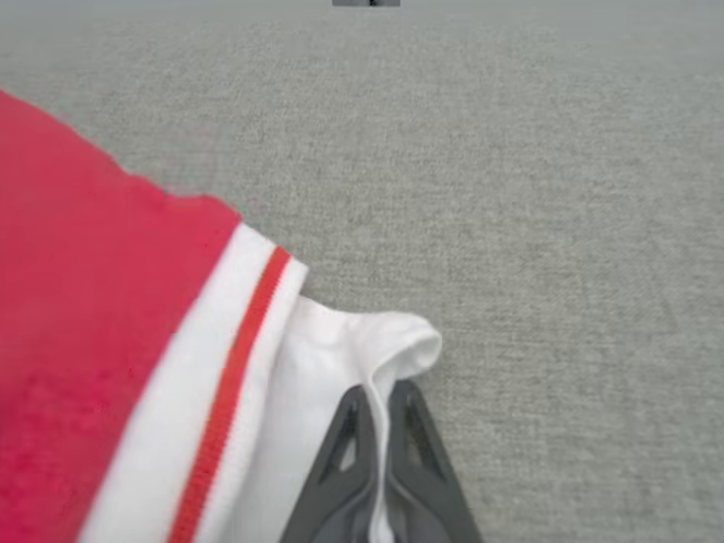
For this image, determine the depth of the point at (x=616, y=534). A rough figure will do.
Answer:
8cm.
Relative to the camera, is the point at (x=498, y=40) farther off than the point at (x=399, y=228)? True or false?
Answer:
True.
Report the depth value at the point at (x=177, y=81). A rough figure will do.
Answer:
21cm.
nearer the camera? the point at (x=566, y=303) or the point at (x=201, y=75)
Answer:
The point at (x=566, y=303).
